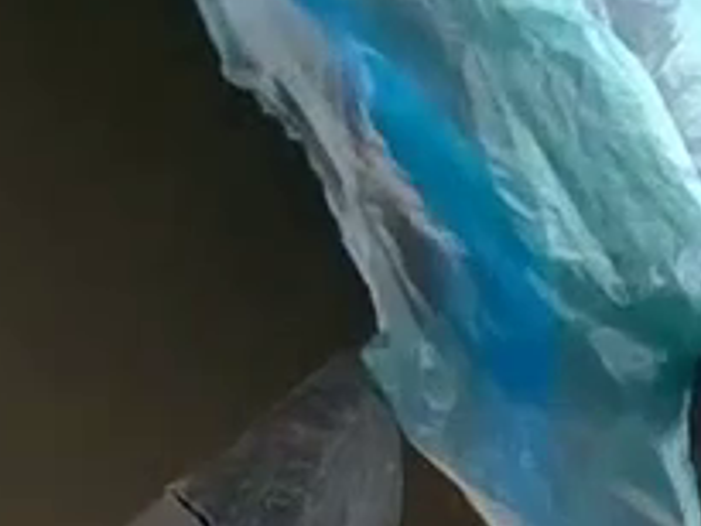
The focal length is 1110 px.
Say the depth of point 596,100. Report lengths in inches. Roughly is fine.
Its depth is about 4 inches.
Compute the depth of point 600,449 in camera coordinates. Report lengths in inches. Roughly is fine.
The camera is 4 inches from point 600,449.
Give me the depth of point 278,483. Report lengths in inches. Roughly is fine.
Maybe 3 inches.
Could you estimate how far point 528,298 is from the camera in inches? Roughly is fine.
Point 528,298 sits about 4 inches away.
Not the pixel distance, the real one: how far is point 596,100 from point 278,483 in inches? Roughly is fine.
They're about 2 inches apart.
